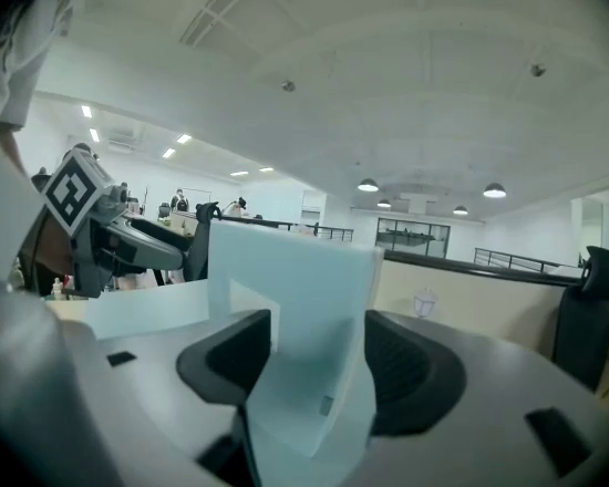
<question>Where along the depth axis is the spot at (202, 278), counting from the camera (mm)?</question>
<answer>950 millimeters</answer>
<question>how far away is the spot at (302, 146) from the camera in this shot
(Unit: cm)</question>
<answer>326.2 centimeters</answer>
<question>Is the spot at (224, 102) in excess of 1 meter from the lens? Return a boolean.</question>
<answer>true</answer>
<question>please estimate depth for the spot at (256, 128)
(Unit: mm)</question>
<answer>2521 millimeters</answer>
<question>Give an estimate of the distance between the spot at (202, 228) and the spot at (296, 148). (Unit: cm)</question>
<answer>295.2 centimeters</answer>
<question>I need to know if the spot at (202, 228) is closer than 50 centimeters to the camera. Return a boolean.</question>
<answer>false</answer>
